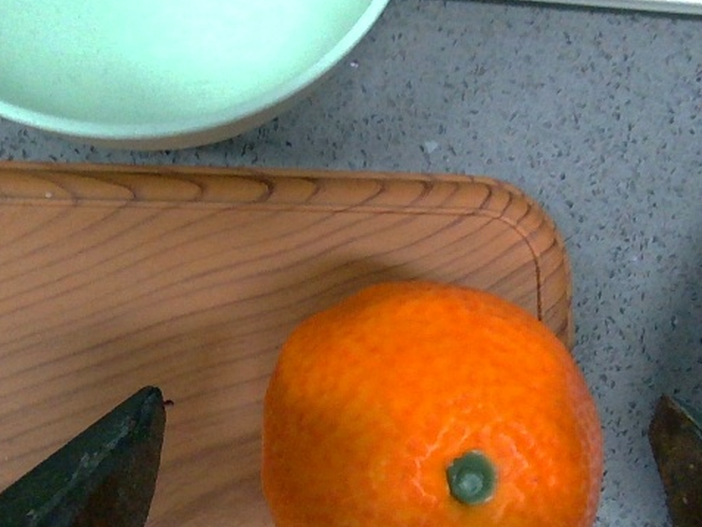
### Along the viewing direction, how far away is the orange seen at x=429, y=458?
Roughly 9.6 cm

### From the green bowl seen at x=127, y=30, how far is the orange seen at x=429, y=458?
Roughly 15.2 cm

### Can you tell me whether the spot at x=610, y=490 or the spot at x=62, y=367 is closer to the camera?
The spot at x=62, y=367

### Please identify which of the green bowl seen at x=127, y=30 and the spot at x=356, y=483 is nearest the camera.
The spot at x=356, y=483

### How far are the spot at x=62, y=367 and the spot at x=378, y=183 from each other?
Roughly 10.3 cm

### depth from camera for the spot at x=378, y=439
Roughly 9.7 cm

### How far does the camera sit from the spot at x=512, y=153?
Roughly 19.6 cm

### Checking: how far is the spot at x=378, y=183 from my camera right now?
Roughly 17.7 cm

